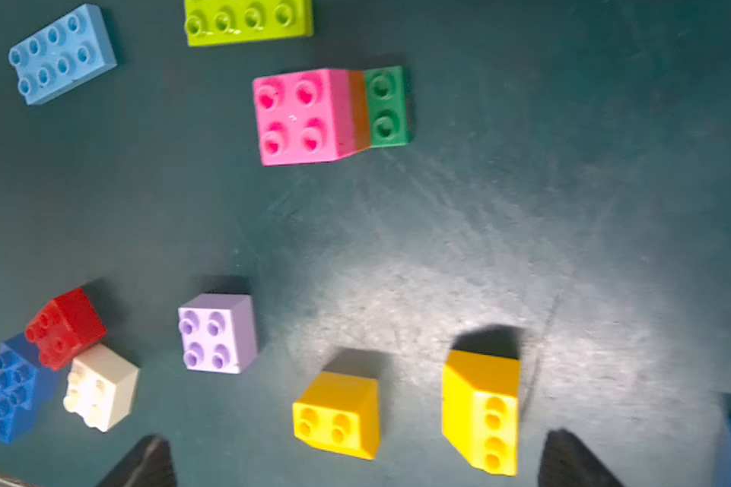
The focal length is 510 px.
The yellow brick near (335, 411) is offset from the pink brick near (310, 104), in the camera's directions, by 0.8 cm to the right, 12.2 cm down and 4.3 cm forward.
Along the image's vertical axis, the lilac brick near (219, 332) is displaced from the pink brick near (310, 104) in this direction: down.
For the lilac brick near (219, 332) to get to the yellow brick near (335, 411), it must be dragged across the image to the right.
